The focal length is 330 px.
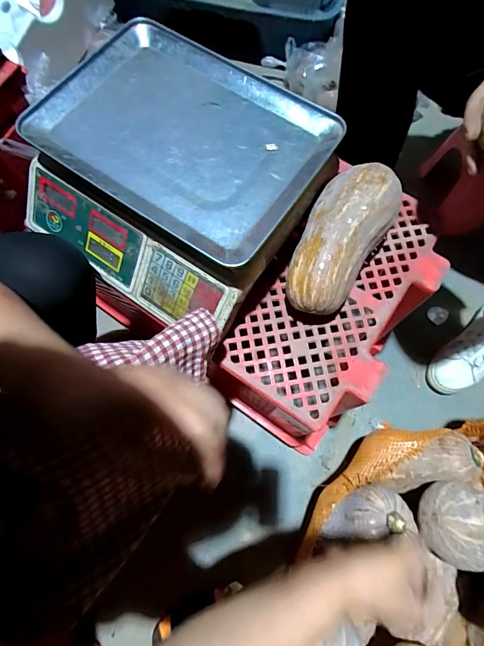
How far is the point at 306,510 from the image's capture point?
65.1 centimetres

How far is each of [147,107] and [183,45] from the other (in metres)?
0.102

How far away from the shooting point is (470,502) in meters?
0.413

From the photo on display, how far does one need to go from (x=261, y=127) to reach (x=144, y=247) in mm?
206

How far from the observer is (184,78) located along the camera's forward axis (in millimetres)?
442

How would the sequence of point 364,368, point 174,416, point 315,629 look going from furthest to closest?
point 364,368, point 315,629, point 174,416

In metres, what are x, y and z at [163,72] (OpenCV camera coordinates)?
(-0.107, -0.343, 0.447)

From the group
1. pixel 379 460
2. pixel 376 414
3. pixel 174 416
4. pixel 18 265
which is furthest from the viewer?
pixel 376 414

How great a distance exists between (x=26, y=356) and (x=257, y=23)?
1155 millimetres

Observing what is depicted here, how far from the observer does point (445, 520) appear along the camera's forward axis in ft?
1.359

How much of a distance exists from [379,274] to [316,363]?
15.8 cm

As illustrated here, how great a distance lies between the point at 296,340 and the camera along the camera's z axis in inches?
16.99

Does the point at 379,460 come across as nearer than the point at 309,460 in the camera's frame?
Yes

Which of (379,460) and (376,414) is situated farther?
(376,414)

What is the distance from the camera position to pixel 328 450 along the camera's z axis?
0.685m

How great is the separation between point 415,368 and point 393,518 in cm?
38.7

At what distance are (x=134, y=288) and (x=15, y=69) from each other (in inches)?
20.87

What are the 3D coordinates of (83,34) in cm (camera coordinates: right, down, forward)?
(-47.8, -86.8, 98.5)

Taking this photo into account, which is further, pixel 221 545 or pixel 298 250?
pixel 221 545

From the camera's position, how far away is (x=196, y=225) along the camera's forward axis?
361 mm

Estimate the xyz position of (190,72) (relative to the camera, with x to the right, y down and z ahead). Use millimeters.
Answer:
(-69, -337, 439)

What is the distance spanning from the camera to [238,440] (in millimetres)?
694

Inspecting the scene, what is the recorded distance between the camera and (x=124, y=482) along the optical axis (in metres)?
0.296
